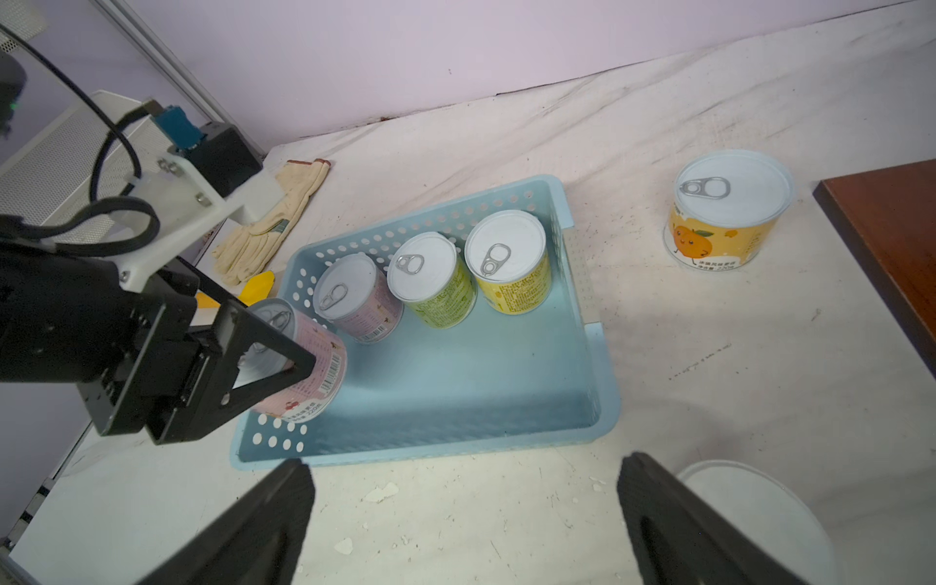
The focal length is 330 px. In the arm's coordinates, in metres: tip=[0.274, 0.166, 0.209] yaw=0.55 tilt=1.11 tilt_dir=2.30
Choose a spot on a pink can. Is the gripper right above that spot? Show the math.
Pink can: pixel (326, 353)
Where the gripper would land: (552, 511)
Offset right in the image ≈ -0.146 m
Offset up in the image ≈ 0.094 m
Image right, in the arm's axes = (cos(yaw), sin(yaw)) = (cos(0.55), sin(0.55)) = (0.853, 0.523)
Image up, in the arm's axes = (-sin(yaw), cos(yaw)) = (-0.523, 0.853)
Move = offset right * image right + offset up * image up = -0.146 * (0.853, 0.523) + 0.094 * (-0.523, 0.853) = (-0.174, 0.004) m
New position = tip + move = (0.274, 0.166) + (-0.174, 0.004) = (0.100, 0.170) m
Length of the move = sqrt((-0.174)^2 + 0.004^2) = 0.174 m
Lined up (within 0.02 m)? 0.174 >= 0.02, so no
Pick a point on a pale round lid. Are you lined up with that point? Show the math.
Pale round lid: pixel (749, 505)
Where the gripper would land: (552, 511)
Offset right in the image ≈ 0.103 m
Offset up in the image ≈ -0.002 m
Image right, in the arm's axes = (cos(yaw), sin(yaw)) = (cos(0.55), sin(0.55)) = (0.853, 0.523)
Image up, in the arm's axes = (-sin(yaw), cos(yaw)) = (-0.523, 0.853)
Move = offset right * image right + offset up * image up = 0.103 * (0.853, 0.523) + (-0.002) * (-0.523, 0.853) = (0.089, 0.052) m
New position = tip + move = (0.274, 0.166) + (0.089, 0.052) = (0.363, 0.218) m
Length of the move = sqrt(0.089^2 + 0.052^2) = 0.103 m
Lined up (within 0.02 m)? 0.103 >= 0.02, so no
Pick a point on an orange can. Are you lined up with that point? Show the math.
Orange can: pixel (730, 213)
Where the gripper would land: (552, 511)
Offset right in the image ≈ 0.167 m
Offset up in the image ≈ 0.173 m
Image right, in the arm's axes = (cos(yaw), sin(yaw)) = (cos(0.55), sin(0.55)) = (0.853, 0.523)
Image up, in the arm's axes = (-sin(yaw), cos(yaw)) = (-0.523, 0.853)
Move = offset right * image right + offset up * image up = 0.167 * (0.853, 0.523) + 0.173 * (-0.523, 0.853) = (0.052, 0.235) m
New position = tip + move = (0.274, 0.166) + (0.052, 0.235) = (0.326, 0.401) m
Length of the move = sqrt(0.052^2 + 0.235^2) = 0.241 m
Lined up (within 0.02 m)? 0.241 >= 0.02, so no
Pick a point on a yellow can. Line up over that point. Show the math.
Yellow can: pixel (508, 262)
Where the gripper would land: (552, 511)
Offset right in the image ≈ -0.004 m
Offset up in the image ≈ 0.171 m
Image right, in the arm's axes = (cos(yaw), sin(yaw)) = (cos(0.55), sin(0.55)) = (0.853, 0.523)
Image up, in the arm's axes = (-sin(yaw), cos(yaw)) = (-0.523, 0.853)
Move = offset right * image right + offset up * image up = -0.004 * (0.853, 0.523) + 0.171 * (-0.523, 0.853) = (-0.093, 0.144) m
New position = tip + move = (0.274, 0.166) + (-0.093, 0.144) = (0.181, 0.310) m
Length of the move = sqrt((-0.093)^2 + 0.144^2) = 0.171 m
Lined up before moving (within 0.02 m)? 0.171 >= 0.02, so no
